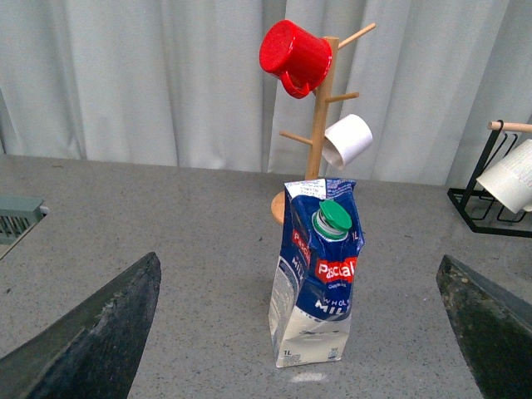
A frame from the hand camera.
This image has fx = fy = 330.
Q: Express the location of the small white cup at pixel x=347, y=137 relative to the camera as a 3D vector in mm, with the axes being x right, y down, z forward.
A: 128, -105, 515
Q: In mm, what are the coordinates of the wooden mug tree in a camera-aligned frame (x right, y down, z forward) whose origin is the gripper's fingertip point?
A: 74, -169, 372
Q: How is the red mug positioned relative to the gripper's fingertips? Answer with x, y, z in mm, where the camera axes are x right, y down, z forward.
A: 29, -196, 298
